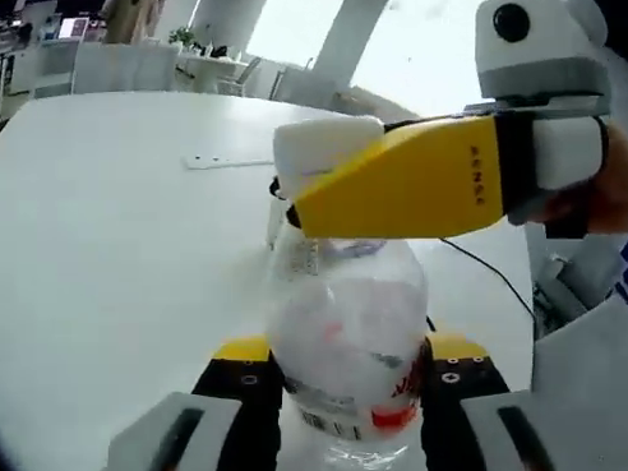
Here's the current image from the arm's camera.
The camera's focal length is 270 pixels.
(1) I want to know how far point (354, 346) is from the camera.
1) 0.074 m
2) 0.140 m
3) 0.268 m
Solution: 1
(2) Between point (446, 107) and point (354, 346), what's the distance?
1) 5.076 m
2) 2.698 m
Solution: 2
(3) What is the depth value of point (476, 273)?
1) 0.904 m
2) 0.420 m
Solution: 2
(4) Who's farther from the camera here, point (463, 289) or point (446, 107)?
1) point (463, 289)
2) point (446, 107)
Solution: 2
(5) In this image, which is closer: point (531, 306) or point (553, 322)?
1) point (553, 322)
2) point (531, 306)
Solution: 2
